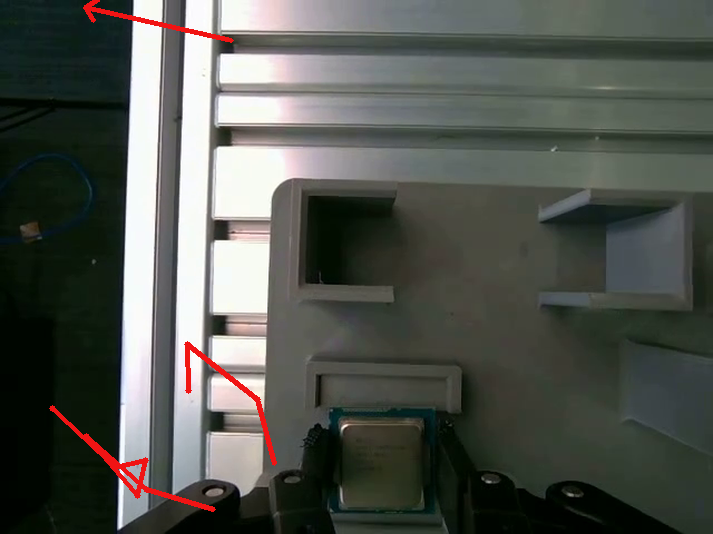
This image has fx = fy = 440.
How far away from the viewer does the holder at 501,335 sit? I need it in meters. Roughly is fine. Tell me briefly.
I'd estimate 0.17 m.
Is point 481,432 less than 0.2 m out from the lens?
yes
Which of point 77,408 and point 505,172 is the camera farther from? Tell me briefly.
It's point 77,408.
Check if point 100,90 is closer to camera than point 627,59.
no
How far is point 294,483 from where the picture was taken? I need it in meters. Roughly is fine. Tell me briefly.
Approximately 0.11 m.
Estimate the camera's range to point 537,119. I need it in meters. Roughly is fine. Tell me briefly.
It's about 0.18 m away.
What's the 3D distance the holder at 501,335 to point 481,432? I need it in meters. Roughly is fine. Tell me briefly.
Best guess: 0.04 m.
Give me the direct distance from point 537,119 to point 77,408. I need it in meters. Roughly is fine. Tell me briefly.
Somewhere around 1.18 m.
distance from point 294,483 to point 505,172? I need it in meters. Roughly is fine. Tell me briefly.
0.14 m
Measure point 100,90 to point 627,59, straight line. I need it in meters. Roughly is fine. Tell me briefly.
1.18 m or so.
